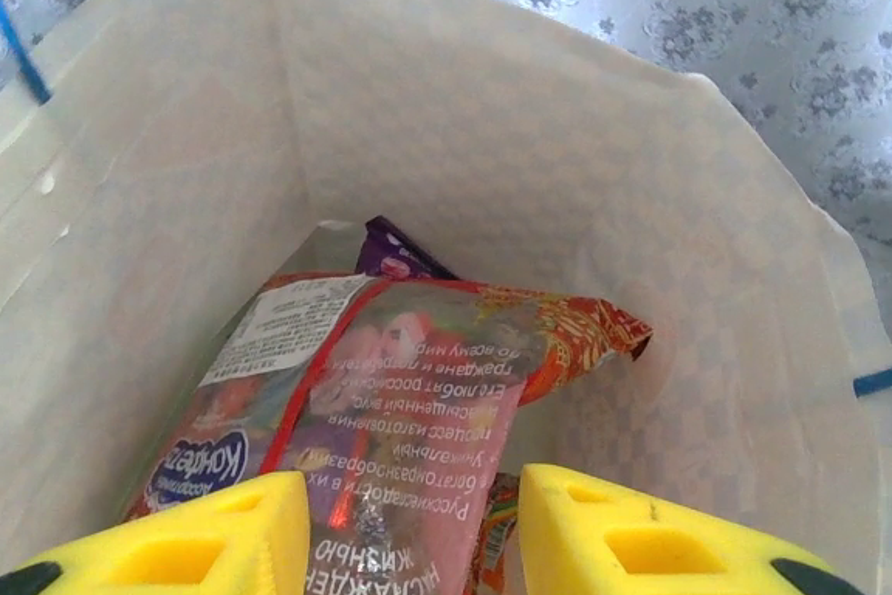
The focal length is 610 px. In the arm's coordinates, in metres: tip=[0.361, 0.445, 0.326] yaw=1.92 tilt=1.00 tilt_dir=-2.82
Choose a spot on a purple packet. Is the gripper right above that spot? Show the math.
Purple packet: at (398, 253)
Going straight down, the gripper lands at: (402, 567)
Offset right in the picture ≈ 0.002 m
Offset up in the picture ≈ 0.182 m
Picture right, in the arm's axes = (cos(yaw), sin(yaw)) = (cos(1.92), sin(1.92)) = (-0.342, 0.940)
Picture up, in the arm's axes = (-sin(yaw), cos(yaw)) = (-0.940, -0.342)
Move = offset right * picture right + offset up * picture up = 0.002 * (-0.342, 0.940) + 0.182 * (-0.940, -0.342) = (-0.172, -0.060) m
Goal = tip + move = (0.361, 0.445) + (-0.172, -0.060) = (0.189, 0.385) m
Length of the move = sqrt((-0.172)^2 + (-0.060)^2) = 0.182 m
Lined up (within 0.02 m)? 0.182 >= 0.02, so no
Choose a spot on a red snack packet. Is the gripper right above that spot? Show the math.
Red snack packet: at (437, 361)
Going straight down, the gripper lands at: (402, 567)
Offset right in the picture ≈ 0.013 m
Offset up in the picture ≈ 0.069 m
Picture right, in the arm's axes = (cos(yaw), sin(yaw)) = (cos(1.92), sin(1.92)) = (-0.342, 0.940)
Picture up, in the arm's axes = (-sin(yaw), cos(yaw)) = (-0.940, -0.342)
Move = offset right * picture right + offset up * picture up = 0.013 * (-0.342, 0.940) + 0.069 * (-0.940, -0.342) = (-0.069, -0.011) m
Goal = tip + move = (0.361, 0.445) + (-0.069, -0.011) = (0.292, 0.434) m
Length of the move = sqrt((-0.069)^2 + (-0.011)^2) = 0.070 m
Lined up (within 0.02 m)? 0.070 >= 0.02, so no
